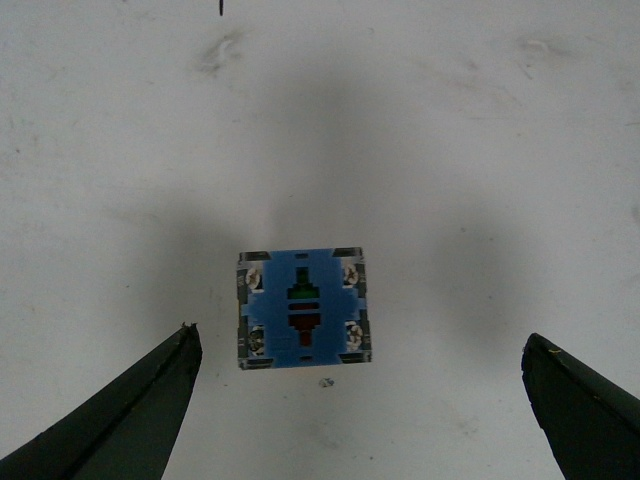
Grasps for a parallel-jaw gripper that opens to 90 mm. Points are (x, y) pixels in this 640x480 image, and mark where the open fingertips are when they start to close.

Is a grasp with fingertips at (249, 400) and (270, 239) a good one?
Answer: Yes

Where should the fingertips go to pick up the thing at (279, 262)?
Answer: [[215, 319], [385, 314]]

